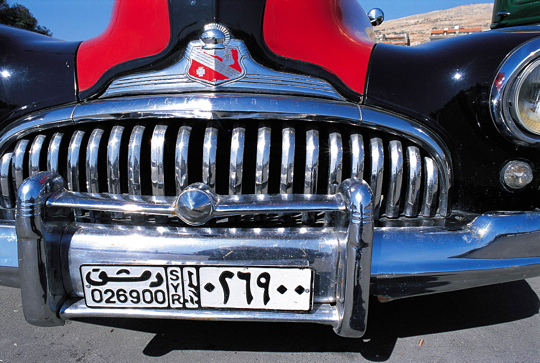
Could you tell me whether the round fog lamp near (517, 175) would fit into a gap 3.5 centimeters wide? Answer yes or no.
No.
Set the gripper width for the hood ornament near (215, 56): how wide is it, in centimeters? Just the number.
13.8
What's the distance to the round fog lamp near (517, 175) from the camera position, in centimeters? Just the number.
139.9
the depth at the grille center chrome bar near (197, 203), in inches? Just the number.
49.0
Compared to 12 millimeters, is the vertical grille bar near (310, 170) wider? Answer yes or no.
Yes.
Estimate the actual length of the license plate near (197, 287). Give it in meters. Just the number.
0.516
